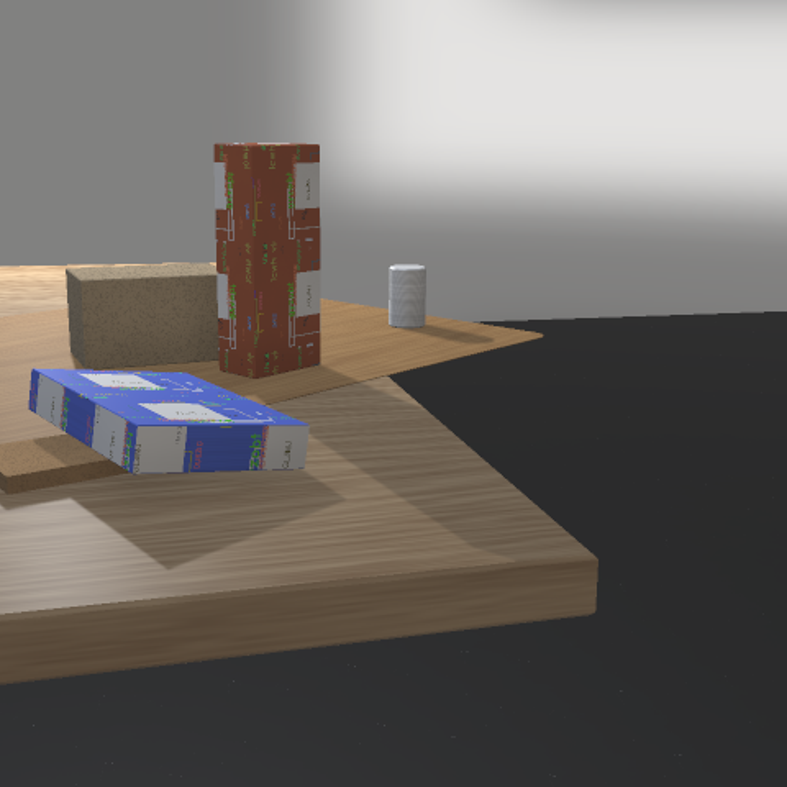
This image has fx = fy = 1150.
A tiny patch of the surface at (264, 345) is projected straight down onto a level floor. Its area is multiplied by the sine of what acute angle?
0°
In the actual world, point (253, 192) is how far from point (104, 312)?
146 mm
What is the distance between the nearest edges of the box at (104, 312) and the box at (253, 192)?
23 mm
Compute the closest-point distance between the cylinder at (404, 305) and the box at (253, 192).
159 mm
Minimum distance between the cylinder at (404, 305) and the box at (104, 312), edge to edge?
171 mm
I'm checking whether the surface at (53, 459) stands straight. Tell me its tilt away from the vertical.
89°
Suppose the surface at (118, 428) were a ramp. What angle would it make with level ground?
81°
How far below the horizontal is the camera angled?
14°
